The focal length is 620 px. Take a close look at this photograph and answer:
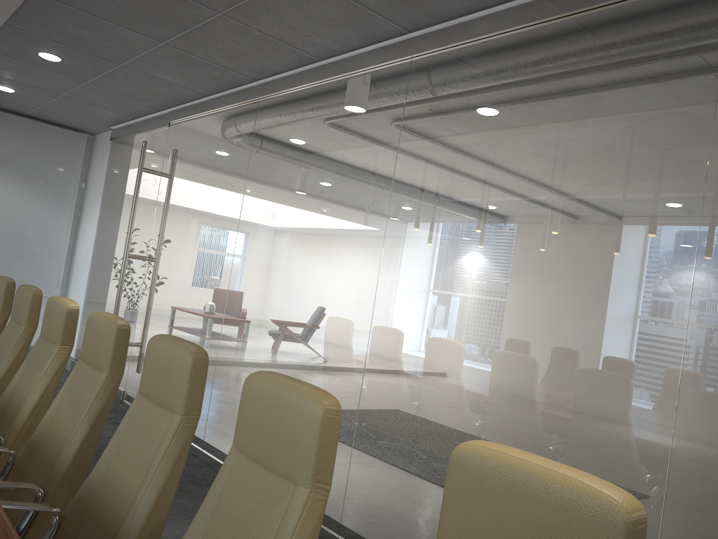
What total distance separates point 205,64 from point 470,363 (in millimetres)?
3688

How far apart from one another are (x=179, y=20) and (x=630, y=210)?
11.5 feet

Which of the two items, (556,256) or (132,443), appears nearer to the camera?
(132,443)

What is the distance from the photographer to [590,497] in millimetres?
1150

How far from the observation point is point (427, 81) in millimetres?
4113

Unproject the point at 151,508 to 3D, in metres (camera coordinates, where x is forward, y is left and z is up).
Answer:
(2.16, 0.72, -0.83)

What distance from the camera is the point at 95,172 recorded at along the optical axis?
928cm

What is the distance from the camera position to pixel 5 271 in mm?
8785

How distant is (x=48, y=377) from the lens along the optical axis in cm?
343

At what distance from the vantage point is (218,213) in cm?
607

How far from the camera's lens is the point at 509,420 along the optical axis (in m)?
3.27

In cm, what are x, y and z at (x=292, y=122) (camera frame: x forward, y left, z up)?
(529, 56, 125)

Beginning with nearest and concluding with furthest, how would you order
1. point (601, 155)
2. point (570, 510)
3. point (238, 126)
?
point (570, 510)
point (601, 155)
point (238, 126)

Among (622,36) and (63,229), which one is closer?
(622,36)

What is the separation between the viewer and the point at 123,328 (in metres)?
2.91

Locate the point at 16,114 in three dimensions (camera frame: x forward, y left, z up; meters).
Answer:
(8.90, 4.90, 2.22)

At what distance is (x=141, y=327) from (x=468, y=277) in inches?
184

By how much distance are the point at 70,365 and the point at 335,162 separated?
6059 mm

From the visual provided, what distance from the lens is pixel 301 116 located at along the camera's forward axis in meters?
5.20

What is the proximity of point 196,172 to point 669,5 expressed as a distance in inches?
190

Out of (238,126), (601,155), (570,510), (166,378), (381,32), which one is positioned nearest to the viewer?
(570,510)

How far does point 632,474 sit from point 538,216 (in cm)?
134

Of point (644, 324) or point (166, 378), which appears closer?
point (166, 378)
